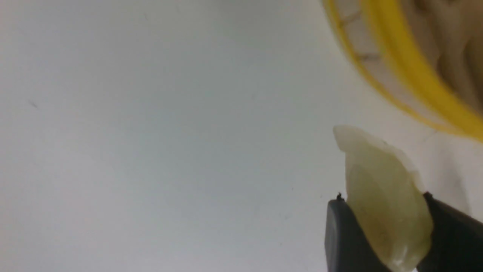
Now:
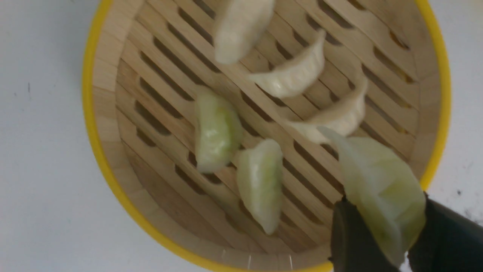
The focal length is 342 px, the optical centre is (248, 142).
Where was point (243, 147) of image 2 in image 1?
out of view
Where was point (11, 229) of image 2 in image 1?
[84, 12]
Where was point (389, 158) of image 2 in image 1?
moved
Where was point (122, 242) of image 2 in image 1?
[246, 73]
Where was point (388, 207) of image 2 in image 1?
moved
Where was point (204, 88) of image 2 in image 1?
out of view
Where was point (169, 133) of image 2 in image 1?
out of view
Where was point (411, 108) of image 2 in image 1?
out of view
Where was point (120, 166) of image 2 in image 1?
out of view
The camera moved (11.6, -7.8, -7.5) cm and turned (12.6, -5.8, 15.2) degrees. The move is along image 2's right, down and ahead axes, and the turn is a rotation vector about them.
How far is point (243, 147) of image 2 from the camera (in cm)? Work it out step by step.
In image 1: out of view, so can't triangulate
Depth ≈ 24.3 cm
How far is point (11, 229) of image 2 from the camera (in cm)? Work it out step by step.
In image 1: (84, 12)
Lens distortion: small
With the camera's turn undone = (84, 12) rotated by (-12.6, 5.8, -15.2) degrees = (114, 134)
Shift in x = 114 − 11 = 103 px
Pixels from centre = 114 − 248 = -134 px
Depth = (focal length × move right − pixels from centre × move ahead) / shift = (342 × 11.6 − (-134) × (-7.5)) / 103 = (3967.2 − 1005) / 103 = 2962.2 / 103 = 28.8 cm
